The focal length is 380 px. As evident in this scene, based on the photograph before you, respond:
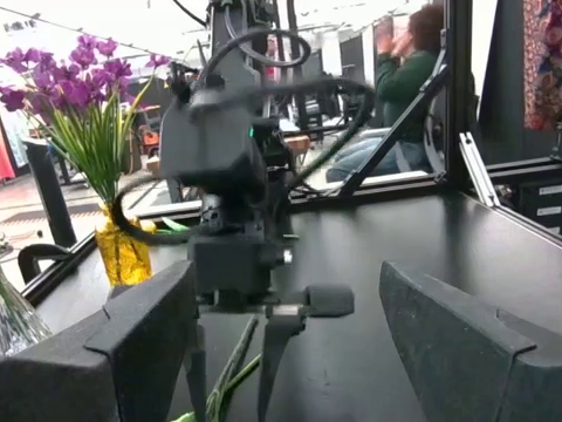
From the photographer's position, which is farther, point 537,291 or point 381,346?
point 537,291

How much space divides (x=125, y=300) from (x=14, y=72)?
463 mm

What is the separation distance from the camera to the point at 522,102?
9.264 feet

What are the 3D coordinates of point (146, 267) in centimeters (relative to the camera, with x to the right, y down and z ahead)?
(-19.3, 8.2, 53.4)

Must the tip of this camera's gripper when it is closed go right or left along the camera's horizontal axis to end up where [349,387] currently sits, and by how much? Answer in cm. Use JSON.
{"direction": "right", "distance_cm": 5.4}

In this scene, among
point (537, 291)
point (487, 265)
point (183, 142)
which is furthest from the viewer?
point (487, 265)

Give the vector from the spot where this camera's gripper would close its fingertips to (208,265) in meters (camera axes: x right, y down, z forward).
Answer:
(-0.050, 0.015, 0.132)

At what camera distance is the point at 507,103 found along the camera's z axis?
2.952 metres

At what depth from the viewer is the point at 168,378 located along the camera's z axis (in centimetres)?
8.1

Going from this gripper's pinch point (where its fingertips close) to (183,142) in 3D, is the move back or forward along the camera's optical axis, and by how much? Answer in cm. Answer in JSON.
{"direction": "forward", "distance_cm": 13.0}

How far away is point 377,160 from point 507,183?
25.9 centimetres

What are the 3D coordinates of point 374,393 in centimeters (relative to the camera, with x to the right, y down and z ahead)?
(7.5, 14.9, 31.2)

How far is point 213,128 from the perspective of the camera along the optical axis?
0.792 feet

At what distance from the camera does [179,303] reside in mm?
88

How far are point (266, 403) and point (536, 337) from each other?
0.240 m

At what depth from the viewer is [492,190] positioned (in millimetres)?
685

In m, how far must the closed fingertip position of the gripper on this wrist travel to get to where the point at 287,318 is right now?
0.171

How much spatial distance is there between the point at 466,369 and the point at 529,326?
0.014 metres

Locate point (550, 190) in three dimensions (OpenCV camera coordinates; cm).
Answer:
(52.3, -4.0, 76.5)

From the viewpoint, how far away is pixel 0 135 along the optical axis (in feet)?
14.319

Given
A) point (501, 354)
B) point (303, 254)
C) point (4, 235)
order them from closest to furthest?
point (501, 354)
point (303, 254)
point (4, 235)

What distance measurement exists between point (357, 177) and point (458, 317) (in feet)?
2.303

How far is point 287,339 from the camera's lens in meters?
0.270

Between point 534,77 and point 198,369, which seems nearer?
point 198,369

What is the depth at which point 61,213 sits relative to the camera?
206.2 centimetres

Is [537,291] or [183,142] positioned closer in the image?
[183,142]

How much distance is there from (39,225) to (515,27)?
4286mm
